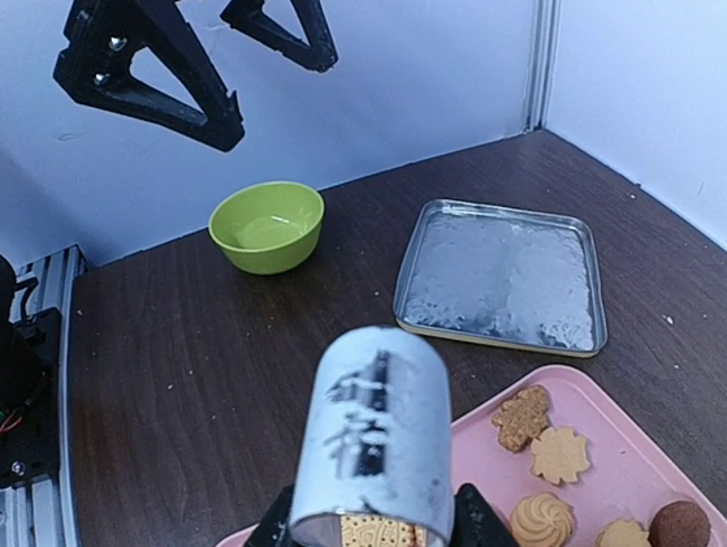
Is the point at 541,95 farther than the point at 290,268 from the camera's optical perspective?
Yes

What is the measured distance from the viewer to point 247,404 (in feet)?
1.053

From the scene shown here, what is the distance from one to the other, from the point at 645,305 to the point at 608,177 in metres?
0.238

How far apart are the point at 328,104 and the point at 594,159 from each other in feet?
1.262

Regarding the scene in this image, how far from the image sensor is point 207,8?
39.7 centimetres

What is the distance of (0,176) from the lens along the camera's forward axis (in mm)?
390

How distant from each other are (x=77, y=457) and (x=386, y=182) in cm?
44.4

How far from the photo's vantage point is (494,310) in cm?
37.0

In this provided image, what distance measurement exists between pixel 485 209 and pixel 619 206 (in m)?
0.182

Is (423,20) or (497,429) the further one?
(423,20)

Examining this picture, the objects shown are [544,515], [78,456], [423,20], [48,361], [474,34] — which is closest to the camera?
[544,515]

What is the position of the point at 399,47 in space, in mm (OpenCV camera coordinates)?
(46, -292, 520)

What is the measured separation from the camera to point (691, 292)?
368mm

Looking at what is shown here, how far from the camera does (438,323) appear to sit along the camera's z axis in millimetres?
365

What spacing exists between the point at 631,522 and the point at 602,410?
92mm

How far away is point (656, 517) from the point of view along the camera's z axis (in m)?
0.214

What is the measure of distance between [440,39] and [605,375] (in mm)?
464

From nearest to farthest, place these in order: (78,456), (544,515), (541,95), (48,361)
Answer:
(544,515) < (78,456) < (48,361) < (541,95)

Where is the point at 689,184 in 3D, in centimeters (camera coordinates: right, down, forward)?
(42.8, -11.6, 46.1)

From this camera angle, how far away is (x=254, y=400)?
12.71 inches

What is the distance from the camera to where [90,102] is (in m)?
0.150

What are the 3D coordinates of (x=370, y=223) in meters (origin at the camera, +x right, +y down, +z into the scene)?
(0.007, -0.054, 0.475)

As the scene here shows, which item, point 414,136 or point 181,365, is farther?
point 414,136
